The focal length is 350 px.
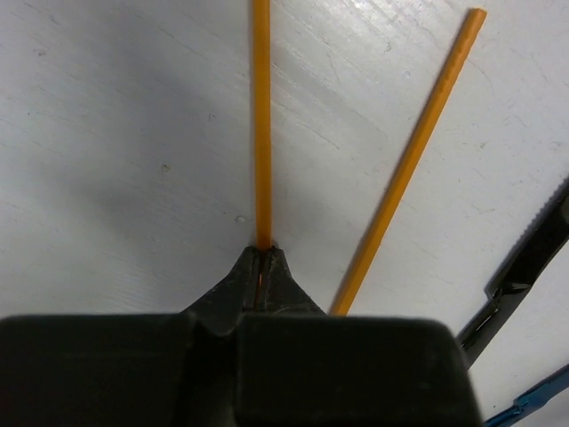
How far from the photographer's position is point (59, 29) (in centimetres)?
9.5

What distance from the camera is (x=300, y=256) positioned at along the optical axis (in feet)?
0.504

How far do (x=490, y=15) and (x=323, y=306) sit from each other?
13.4 cm

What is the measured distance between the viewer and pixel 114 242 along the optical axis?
0.140 meters

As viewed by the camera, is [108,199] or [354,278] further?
[354,278]

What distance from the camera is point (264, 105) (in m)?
0.112

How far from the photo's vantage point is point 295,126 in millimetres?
118

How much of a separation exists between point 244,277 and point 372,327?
75 mm

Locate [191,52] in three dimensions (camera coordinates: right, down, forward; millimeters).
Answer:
(-25, -48, 102)

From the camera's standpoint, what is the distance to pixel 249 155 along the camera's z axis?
0.123 m

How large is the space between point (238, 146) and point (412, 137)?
0.062 meters

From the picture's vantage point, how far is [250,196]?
133mm

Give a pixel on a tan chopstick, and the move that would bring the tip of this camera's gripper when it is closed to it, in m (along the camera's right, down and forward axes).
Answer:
[260, 133], offset (0.000, -0.045, -0.032)

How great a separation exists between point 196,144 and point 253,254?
4.5 cm

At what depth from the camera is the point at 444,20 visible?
0.102 meters

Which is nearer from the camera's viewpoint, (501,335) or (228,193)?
(228,193)

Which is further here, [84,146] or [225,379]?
[84,146]

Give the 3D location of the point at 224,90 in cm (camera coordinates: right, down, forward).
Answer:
(-1.7, -4.0, 10.9)
